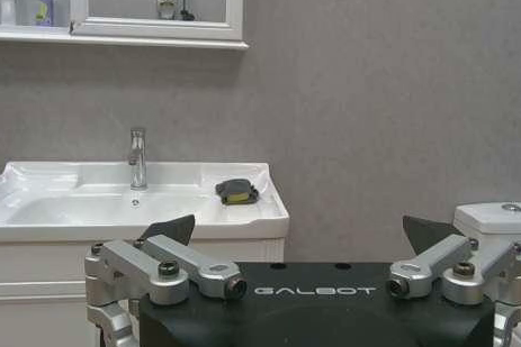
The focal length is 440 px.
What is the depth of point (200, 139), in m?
1.353
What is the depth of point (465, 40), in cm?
141.3
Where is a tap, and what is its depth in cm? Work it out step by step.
Position in the image: (137, 156)
Edges: (135, 128), (138, 190)
Size in the image = sqrt((138 - 135)^2 + (190 - 128)^2) = 62 px
Physical size: about 18.4 cm
Depth = focal length * physical size / size in the image = 440 * 18.4 / 62 = 130.6 cm
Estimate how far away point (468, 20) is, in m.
1.407
